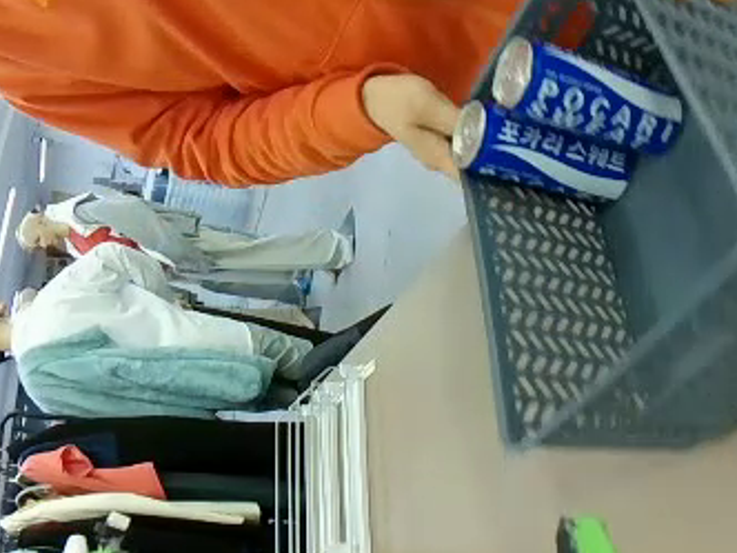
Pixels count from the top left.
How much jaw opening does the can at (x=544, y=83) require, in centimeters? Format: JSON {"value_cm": 5.0}
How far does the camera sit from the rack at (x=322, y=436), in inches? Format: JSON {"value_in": 51.8}
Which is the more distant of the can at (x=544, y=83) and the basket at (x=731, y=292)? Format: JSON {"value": "can"}
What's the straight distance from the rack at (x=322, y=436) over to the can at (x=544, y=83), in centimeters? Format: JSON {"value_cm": 91.5}
